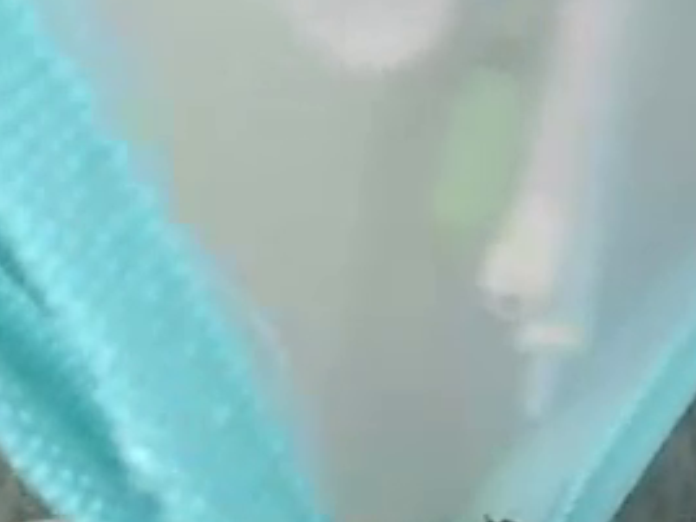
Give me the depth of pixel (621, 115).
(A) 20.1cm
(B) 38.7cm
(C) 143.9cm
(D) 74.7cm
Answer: (A) 20.1cm
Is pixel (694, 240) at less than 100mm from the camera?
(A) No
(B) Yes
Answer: (A) No
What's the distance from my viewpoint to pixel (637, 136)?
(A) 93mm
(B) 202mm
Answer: (B) 202mm
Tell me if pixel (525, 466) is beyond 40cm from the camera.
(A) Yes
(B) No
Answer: (B) No
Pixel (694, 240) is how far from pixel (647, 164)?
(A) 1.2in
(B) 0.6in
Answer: (B) 0.6in
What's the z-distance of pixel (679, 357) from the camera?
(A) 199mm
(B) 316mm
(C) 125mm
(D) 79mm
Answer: (A) 199mm
